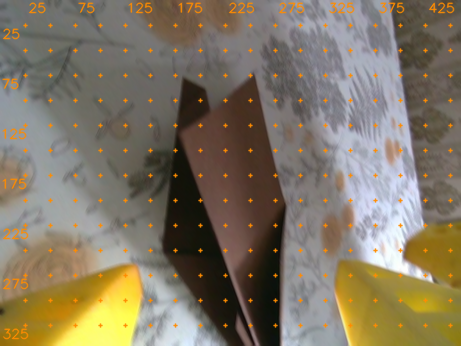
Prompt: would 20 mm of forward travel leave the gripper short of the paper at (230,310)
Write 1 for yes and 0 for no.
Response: 1

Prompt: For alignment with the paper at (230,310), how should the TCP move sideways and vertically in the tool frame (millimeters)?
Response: left 3 mm, down 71 mm

